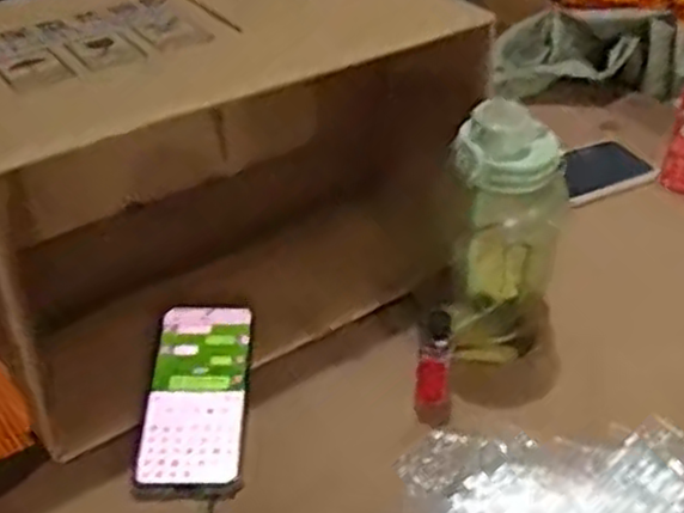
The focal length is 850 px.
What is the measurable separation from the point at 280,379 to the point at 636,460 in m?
0.28

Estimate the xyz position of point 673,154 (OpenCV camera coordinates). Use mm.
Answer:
(352, -108, 888)

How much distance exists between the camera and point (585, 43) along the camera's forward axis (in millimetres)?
1117

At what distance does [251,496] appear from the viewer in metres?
0.62

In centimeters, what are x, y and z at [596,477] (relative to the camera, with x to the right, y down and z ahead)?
(17.9, 15.6, 60.0)

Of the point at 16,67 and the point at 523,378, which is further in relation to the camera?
the point at 523,378

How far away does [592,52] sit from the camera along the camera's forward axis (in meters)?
1.11

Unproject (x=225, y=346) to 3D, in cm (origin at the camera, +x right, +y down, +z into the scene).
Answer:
(-9.3, 7.1, 68.7)

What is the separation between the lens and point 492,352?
0.70 meters

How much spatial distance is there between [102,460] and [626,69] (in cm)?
81.6

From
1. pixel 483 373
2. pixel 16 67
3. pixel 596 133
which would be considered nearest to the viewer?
pixel 16 67

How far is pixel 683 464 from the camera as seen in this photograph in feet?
2.02

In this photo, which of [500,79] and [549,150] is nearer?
[549,150]

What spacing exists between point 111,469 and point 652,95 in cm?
85.2

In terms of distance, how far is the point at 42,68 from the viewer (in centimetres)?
60.3

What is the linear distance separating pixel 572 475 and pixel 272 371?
0.25 metres

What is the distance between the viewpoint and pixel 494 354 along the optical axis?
0.70 meters

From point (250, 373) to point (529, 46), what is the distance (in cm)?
68.1

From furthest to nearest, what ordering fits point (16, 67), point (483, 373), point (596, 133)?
point (596, 133) → point (483, 373) → point (16, 67)

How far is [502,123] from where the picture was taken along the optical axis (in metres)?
0.62

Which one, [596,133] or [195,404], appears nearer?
[195,404]

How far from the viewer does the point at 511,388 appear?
0.69 m

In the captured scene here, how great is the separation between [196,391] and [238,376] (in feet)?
0.11
